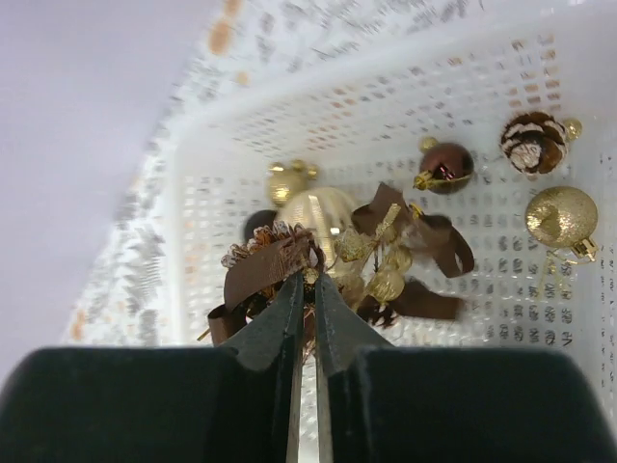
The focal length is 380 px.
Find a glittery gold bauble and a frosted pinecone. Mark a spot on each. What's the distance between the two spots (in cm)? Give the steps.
Glittery gold bauble: at (561, 214), depth ≈ 22.0 cm
Frosted pinecone: at (532, 142), depth ≈ 22.3 cm
Difference in the image plane ≈ 4.6 cm
Depth difference = 22.3 - 22.0 = 0.3 cm
Straight-line distance = sqrt(difference in the image plane^2 + depth difference^2) = sqrt(4.6^2 + 0.3^2) = 4.6 cm
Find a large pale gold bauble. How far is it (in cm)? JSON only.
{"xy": [318, 212], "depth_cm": 28.5}
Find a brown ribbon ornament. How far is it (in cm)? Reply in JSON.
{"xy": [275, 265], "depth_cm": 14.4}
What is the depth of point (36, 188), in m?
0.490
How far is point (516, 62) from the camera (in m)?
0.195
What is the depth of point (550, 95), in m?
0.218
